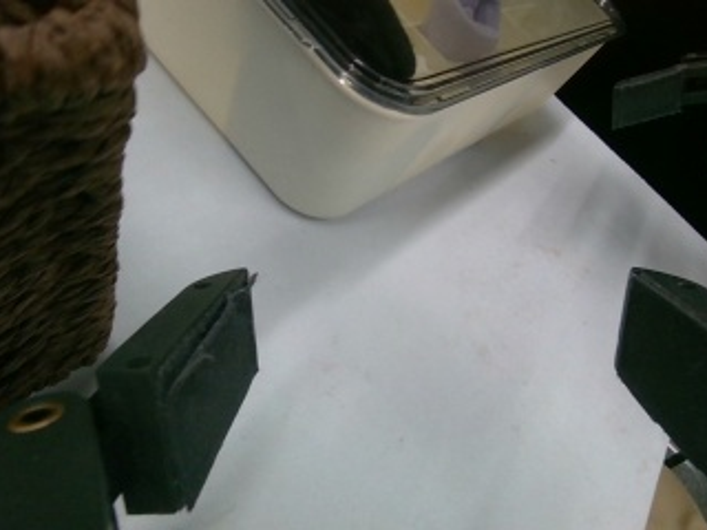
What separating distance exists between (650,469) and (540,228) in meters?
0.146

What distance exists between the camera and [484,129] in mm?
285

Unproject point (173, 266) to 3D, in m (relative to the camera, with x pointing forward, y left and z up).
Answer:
(0.184, 0.067, 0.000)

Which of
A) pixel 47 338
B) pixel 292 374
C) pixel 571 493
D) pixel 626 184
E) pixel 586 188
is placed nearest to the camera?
pixel 47 338

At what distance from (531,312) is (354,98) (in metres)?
0.156

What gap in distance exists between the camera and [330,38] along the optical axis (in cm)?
15.9

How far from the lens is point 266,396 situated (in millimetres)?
173

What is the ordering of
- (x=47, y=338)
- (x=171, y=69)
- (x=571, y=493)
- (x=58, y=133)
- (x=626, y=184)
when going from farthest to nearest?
(x=626, y=184)
(x=171, y=69)
(x=571, y=493)
(x=47, y=338)
(x=58, y=133)

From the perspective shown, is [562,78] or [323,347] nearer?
[323,347]

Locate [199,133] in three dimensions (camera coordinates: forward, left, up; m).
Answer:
(0.222, 0.069, 0.060)

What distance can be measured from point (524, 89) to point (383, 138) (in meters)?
0.133

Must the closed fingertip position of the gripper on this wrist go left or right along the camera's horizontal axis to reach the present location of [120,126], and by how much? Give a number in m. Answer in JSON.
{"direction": "left", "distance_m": 0.056}

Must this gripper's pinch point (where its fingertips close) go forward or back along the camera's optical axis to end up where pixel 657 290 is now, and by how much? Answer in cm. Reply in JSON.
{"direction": "back", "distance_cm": 3.9}

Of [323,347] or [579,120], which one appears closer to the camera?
[323,347]

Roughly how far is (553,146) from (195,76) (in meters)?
0.266

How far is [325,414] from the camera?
178mm

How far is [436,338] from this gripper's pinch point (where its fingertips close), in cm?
11.0

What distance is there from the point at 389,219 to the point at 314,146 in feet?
0.231

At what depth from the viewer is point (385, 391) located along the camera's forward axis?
0.632ft

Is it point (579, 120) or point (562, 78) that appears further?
point (579, 120)

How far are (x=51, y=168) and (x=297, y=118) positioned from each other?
0.118 meters

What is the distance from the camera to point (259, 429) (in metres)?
0.166

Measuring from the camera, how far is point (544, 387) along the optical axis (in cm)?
22.9

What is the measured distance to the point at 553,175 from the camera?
0.337m

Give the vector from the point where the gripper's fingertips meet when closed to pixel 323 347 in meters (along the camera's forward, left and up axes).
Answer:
(0.079, 0.030, -0.025)

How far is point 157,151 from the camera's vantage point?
0.209 metres

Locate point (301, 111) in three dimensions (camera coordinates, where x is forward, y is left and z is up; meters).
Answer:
(0.180, 0.019, 0.057)
